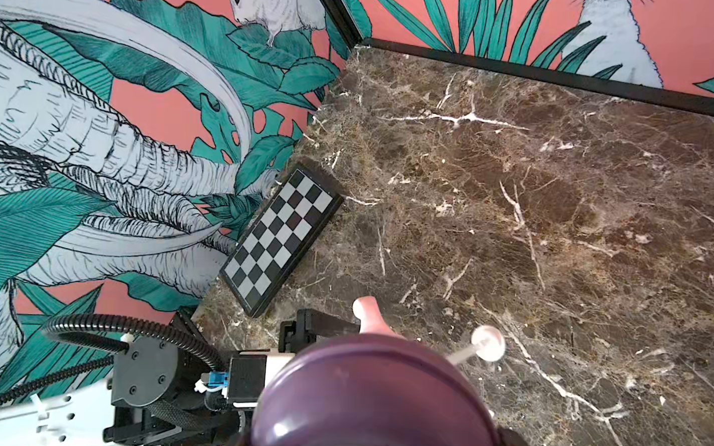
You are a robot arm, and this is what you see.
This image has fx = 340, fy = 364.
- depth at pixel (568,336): 40.5cm.
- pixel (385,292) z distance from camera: 55.2cm.
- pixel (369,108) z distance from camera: 71.9cm.
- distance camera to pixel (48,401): 32.0cm.
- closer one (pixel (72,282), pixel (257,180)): Pixel (72,282).
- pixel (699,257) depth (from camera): 37.3cm.
